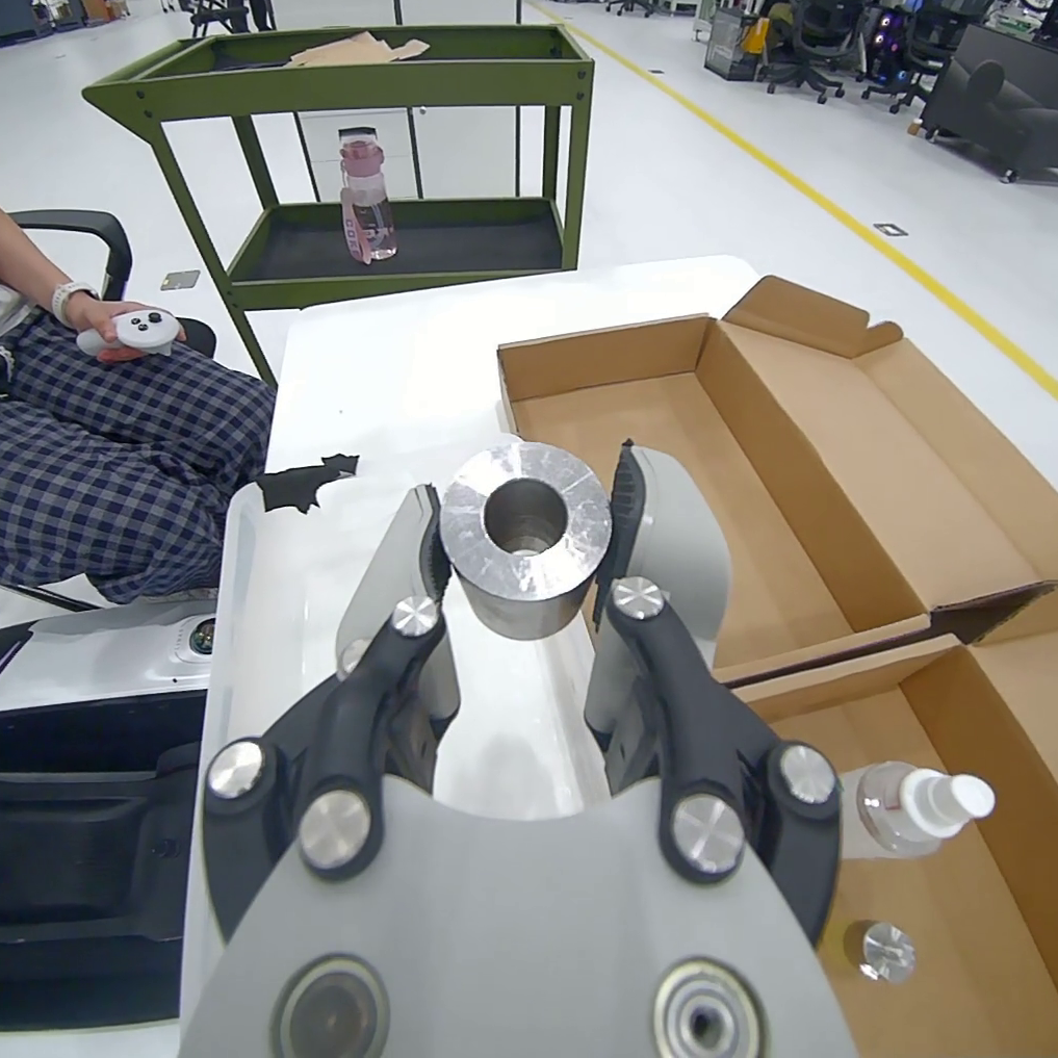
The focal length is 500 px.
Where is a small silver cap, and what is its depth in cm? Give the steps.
Position in the image: (883, 949)
Edge pixels: (886, 980), (889, 922)
Size in the image = √((889 - 886)² + (980 - 922)²) = 58 px
Real size ≈ 2.4 cm
Distance = focal length · real size / size in the image = 500 · 2.4 / 58 = 20.7 cm
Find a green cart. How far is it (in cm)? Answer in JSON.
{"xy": [367, 91], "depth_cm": 65.4}
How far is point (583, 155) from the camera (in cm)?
75.2
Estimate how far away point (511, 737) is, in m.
0.316
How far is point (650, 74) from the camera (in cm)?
339.4
